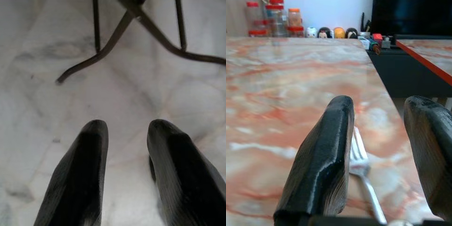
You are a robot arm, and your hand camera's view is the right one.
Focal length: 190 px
How far from the camera would you say the fork seen at (x=359, y=160) is? Measure in metres. Along the camera's viewing axis, the fork seen at (x=359, y=160) is 0.177m out.
How far from the camera would you say the point at (x=258, y=71) is? Measure in metres. Along the camera's viewing axis, the point at (x=258, y=71) is 0.403m out.
How far from the camera would you say the point at (x=374, y=128) is? Measure in metres. Along the camera's viewing axis, the point at (x=374, y=128) is 0.224m out.
How far from the camera would you say the point at (x=240, y=106) is? Measure in metres. Along the camera's viewing axis, the point at (x=240, y=106) is 0.269m out.
How far from the camera would you say the point at (x=236, y=132) is? Measure in metres. Along the camera's viewing axis, the point at (x=236, y=132) is 0.216m out.
How far from the camera would you say the point at (x=375, y=189) is? Measure in metres. Along the camera's viewing axis, the point at (x=375, y=189) is 0.150m out.
The point at (x=281, y=122): less than 0.09m from camera? No.
Length of the straight line joining the point at (x=258, y=71) and the point at (x=236, y=132)? Measure in metres. Taking depth into account, the point at (x=258, y=71) and the point at (x=236, y=132) are 0.223m apart.
